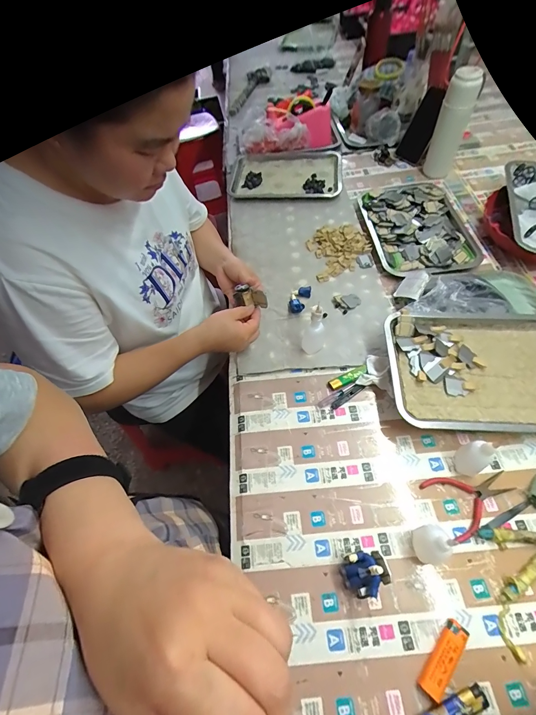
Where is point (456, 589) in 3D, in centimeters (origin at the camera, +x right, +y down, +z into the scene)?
(23.9, 29.4, 41.0)

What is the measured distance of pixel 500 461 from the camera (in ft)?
1.595

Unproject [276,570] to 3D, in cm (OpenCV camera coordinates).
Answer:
(1.2, 28.2, 42.9)

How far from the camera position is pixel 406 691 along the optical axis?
0.364m

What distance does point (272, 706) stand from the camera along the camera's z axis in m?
0.132

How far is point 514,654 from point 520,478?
211mm

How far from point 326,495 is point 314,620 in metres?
0.148

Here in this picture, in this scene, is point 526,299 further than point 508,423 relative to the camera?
Yes

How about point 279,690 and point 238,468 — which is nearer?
point 279,690

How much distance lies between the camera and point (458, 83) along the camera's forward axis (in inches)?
27.87

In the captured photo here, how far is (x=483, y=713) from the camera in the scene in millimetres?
351

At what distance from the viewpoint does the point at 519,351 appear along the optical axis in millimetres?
552

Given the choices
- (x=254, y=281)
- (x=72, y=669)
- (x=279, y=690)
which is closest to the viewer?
(x=279, y=690)

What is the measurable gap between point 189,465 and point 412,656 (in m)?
0.977

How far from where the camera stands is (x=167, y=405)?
74.0 centimetres

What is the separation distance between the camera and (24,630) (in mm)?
155

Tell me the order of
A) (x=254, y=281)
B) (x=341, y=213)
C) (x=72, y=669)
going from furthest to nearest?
(x=341, y=213)
(x=254, y=281)
(x=72, y=669)

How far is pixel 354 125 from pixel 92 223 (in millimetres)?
916

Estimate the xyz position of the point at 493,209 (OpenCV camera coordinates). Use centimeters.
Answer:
(51.5, -33.9, 73.9)

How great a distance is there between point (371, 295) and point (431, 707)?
23.95 inches

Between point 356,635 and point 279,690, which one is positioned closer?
point 279,690

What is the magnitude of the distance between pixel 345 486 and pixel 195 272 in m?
0.510

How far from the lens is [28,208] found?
0.417m
